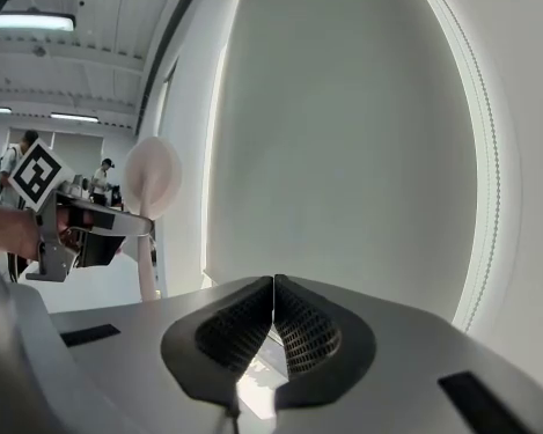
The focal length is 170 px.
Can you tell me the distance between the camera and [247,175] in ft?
1.622

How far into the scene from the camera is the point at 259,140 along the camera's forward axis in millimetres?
447

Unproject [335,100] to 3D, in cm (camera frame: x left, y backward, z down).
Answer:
(-12.7, -28.3, -22.5)

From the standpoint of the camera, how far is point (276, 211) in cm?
41.9

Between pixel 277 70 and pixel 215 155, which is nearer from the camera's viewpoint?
pixel 277 70

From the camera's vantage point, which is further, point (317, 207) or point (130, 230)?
point (317, 207)

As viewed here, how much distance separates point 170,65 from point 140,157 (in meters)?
2.355

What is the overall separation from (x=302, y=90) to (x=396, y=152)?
25.2 centimetres

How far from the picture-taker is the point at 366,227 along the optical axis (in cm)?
27.0

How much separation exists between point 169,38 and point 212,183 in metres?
2.178

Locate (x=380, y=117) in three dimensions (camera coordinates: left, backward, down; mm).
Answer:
(-181, -230, -158)

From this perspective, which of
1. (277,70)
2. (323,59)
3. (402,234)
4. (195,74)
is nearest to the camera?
(402,234)

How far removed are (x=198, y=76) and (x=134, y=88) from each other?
310.2 cm

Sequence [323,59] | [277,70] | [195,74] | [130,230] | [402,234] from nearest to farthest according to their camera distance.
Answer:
[130,230] → [402,234] → [323,59] → [277,70] → [195,74]

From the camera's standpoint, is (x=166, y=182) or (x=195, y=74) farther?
(x=195, y=74)

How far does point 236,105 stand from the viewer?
0.527 m

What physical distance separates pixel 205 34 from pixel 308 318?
1143 millimetres

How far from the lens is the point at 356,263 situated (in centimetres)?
28.6

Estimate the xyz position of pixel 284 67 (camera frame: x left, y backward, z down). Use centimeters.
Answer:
(-3.5, -36.4, -39.6)

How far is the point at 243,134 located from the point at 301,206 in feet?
1.019

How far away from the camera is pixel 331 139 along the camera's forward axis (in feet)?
0.982

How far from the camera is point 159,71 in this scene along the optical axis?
163.5cm

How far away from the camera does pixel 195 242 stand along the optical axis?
740 mm
